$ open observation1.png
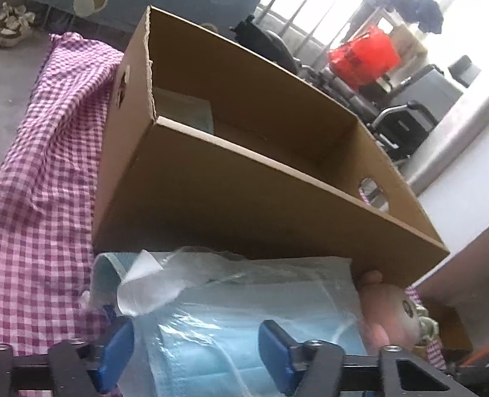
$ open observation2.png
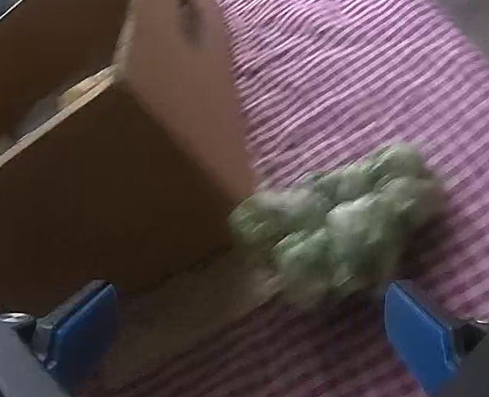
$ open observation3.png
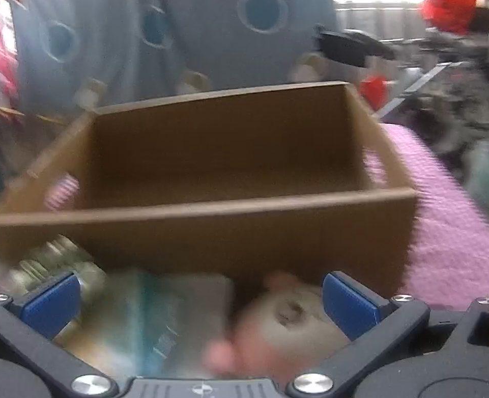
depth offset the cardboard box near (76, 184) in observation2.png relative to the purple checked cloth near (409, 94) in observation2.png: -1.6 in
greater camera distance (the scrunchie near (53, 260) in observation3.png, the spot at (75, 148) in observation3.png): the spot at (75, 148) in observation3.png
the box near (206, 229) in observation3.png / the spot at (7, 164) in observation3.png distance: 75.3 in
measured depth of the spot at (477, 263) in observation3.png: 12.6 in
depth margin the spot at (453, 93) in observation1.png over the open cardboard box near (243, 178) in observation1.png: 48.4 in
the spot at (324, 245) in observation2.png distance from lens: 8.8 in
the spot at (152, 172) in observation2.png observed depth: 9.7 in
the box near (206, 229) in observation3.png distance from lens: 10.1 in
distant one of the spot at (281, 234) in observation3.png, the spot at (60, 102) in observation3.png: the spot at (60, 102) in observation3.png
